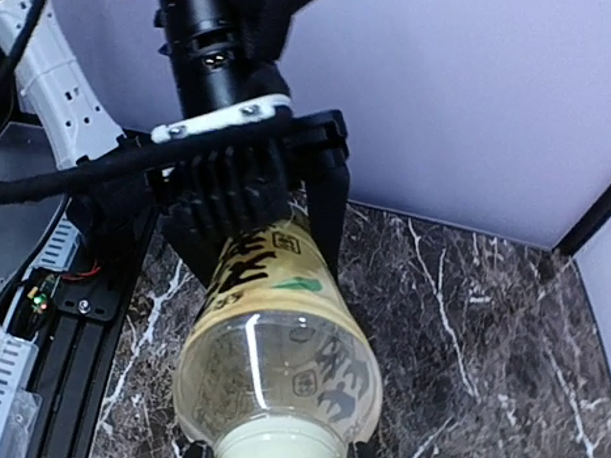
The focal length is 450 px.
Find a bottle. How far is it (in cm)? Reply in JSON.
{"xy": [278, 377], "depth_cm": 10.2}
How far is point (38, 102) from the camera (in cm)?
36.2
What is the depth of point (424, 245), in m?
0.63
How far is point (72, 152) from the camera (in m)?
0.37
